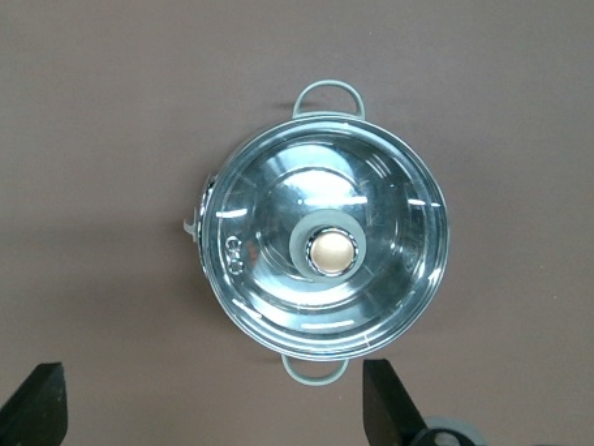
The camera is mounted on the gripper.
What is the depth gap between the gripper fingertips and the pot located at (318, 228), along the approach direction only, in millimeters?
295 mm
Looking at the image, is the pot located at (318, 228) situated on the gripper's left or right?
right
